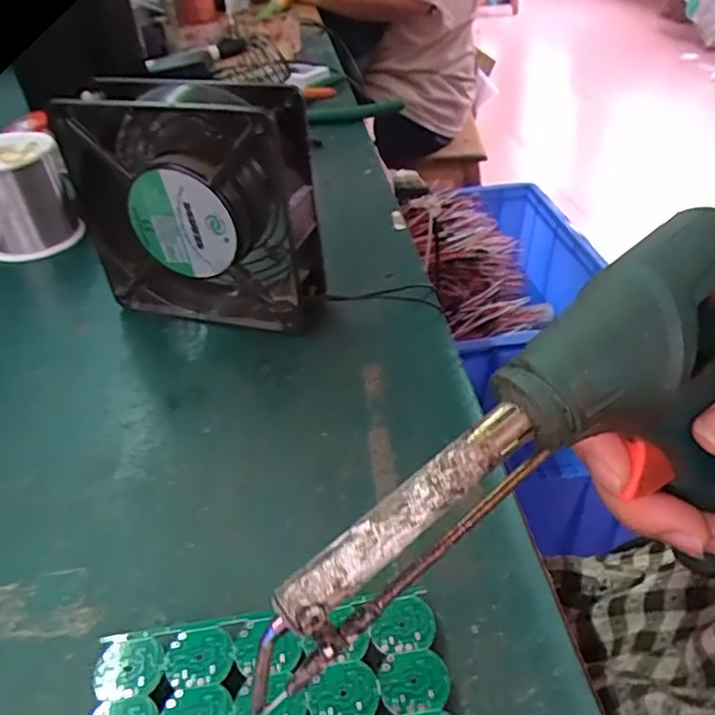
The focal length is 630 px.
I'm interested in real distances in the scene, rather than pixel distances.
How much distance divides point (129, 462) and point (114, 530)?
0.036 meters

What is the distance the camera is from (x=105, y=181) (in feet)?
1.066

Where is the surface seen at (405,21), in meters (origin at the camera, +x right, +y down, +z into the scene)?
(0.085, -0.601, 1.117)

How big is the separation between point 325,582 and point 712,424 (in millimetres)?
123

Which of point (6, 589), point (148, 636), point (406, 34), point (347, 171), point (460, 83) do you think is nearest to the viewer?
point (148, 636)

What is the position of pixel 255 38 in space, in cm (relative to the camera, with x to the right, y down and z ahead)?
(-13.8, -43.2, 84.7)

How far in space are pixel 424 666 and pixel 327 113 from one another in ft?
1.821

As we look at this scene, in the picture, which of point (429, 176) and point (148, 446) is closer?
point (148, 446)

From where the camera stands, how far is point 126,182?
0.319 meters

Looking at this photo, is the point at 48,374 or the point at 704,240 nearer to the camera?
the point at 704,240

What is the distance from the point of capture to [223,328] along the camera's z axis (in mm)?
354

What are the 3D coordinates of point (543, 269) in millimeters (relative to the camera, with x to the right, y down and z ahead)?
(347, -165, 1166)

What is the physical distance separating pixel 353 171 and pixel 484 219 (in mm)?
788

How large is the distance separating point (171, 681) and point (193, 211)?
21.2 centimetres

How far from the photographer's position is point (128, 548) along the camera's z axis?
0.790 ft

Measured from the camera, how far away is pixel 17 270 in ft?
1.389

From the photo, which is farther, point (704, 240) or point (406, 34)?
point (406, 34)

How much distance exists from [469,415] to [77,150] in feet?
0.771

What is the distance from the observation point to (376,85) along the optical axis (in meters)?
1.214

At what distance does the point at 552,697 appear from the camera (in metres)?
0.191

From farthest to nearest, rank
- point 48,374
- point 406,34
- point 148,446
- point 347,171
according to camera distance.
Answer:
point 406,34, point 347,171, point 48,374, point 148,446

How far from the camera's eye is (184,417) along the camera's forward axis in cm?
30.1

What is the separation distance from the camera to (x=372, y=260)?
1.320 ft
